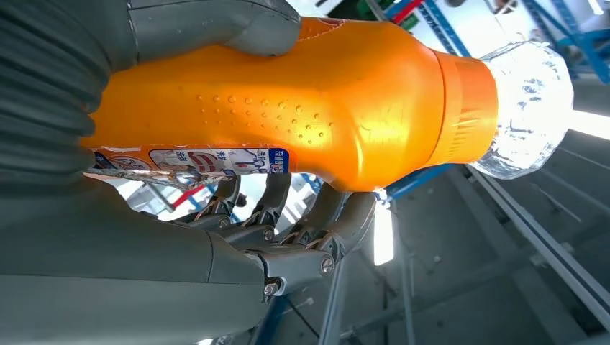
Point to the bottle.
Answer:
[288, 108]

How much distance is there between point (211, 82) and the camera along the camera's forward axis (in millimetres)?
112
